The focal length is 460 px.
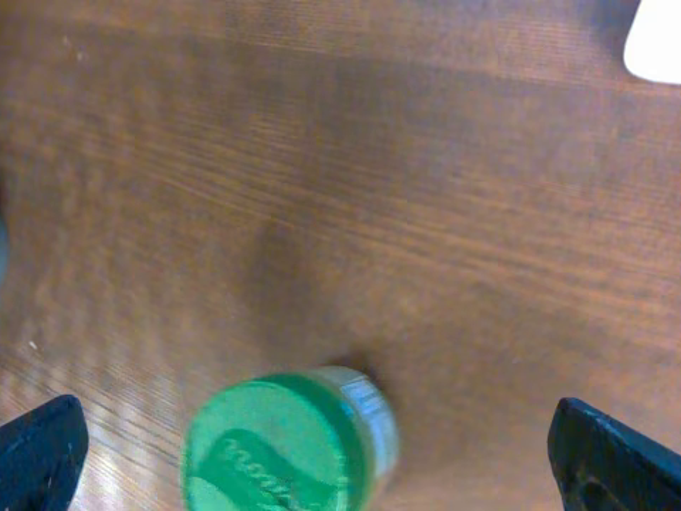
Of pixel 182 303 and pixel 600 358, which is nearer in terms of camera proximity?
pixel 600 358

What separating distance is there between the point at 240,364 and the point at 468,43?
21.9cm

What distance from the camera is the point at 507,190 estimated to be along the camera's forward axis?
0.233 meters

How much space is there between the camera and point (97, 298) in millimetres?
308

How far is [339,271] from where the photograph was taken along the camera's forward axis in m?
0.254

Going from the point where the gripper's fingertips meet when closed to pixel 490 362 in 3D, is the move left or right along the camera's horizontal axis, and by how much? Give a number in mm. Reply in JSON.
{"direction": "right", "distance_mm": 76}

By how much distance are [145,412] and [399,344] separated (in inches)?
6.52

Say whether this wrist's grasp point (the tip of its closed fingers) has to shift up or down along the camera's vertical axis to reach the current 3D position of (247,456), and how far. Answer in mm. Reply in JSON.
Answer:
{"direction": "down", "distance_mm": 38}

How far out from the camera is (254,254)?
0.273 metres

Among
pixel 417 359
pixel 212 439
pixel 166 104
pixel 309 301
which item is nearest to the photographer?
pixel 212 439

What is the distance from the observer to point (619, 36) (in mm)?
228

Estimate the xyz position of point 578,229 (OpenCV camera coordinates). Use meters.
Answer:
(0.110, -0.012, 0.220)

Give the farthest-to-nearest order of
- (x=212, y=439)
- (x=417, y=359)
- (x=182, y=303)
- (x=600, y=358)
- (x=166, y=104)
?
(x=166, y=104)
(x=182, y=303)
(x=417, y=359)
(x=600, y=358)
(x=212, y=439)

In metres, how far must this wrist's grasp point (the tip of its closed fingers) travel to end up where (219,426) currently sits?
0.089

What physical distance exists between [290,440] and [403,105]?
0.607 feet

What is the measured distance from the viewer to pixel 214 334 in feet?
0.897

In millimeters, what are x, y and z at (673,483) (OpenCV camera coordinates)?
(46, 32, 66)

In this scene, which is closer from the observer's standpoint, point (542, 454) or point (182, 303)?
point (542, 454)

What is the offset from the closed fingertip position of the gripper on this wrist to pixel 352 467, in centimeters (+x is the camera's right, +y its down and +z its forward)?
(1.0, 3.8, 6.4)

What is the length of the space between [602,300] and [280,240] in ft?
0.542

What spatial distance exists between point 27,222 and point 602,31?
397mm

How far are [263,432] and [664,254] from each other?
185mm

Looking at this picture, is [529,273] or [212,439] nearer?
[212,439]

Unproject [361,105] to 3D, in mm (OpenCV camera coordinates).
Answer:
(12, -86, 267)

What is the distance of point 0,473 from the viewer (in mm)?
67

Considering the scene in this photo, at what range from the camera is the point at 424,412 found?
22.7cm

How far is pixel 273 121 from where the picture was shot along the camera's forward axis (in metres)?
0.284
